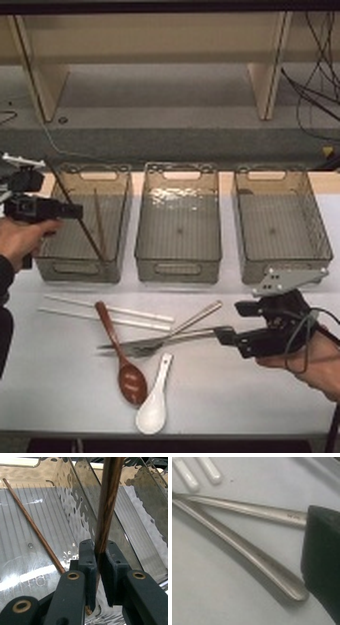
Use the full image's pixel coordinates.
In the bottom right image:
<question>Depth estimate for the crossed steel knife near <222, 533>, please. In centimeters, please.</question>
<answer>21.5</answer>
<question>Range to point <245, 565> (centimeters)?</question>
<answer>21.3</answer>
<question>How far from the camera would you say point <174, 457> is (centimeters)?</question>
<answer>25.0</answer>
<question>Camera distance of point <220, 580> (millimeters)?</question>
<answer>208</answer>
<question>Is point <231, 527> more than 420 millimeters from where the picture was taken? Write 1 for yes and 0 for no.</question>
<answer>0</answer>
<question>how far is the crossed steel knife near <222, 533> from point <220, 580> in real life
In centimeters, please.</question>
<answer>3.1</answer>
